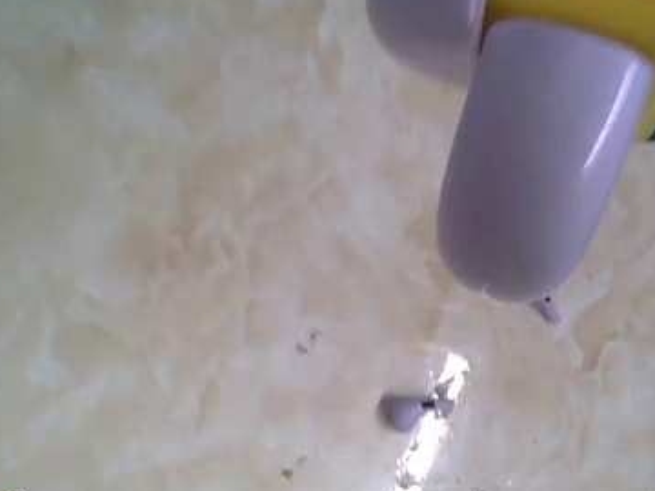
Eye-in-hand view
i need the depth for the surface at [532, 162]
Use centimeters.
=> 7.9 centimeters.
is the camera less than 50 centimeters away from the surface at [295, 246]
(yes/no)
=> Yes.
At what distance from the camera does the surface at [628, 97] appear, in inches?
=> 3.1 inches.
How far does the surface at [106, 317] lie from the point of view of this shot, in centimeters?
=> 28.8 centimeters.
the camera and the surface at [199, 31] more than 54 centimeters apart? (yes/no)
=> No.
